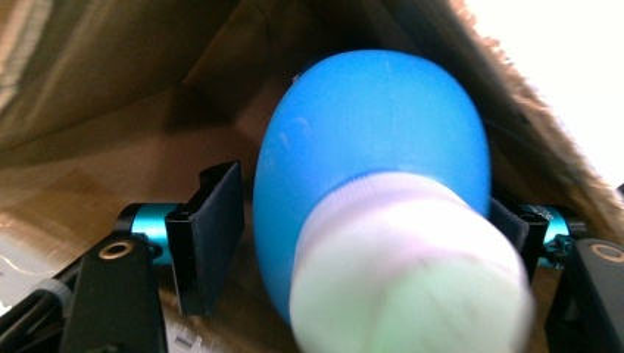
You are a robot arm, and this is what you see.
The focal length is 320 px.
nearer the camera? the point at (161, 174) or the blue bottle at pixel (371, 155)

The closer one is the blue bottle at pixel (371, 155).

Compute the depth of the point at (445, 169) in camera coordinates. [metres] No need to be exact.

Looks like 0.07 m.

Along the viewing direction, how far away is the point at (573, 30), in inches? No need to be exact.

8 in.

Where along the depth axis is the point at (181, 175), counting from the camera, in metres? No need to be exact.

I'd estimate 0.13 m.

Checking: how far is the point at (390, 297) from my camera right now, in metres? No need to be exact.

It's roughly 0.05 m from the lens.

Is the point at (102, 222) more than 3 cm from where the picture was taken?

Yes.

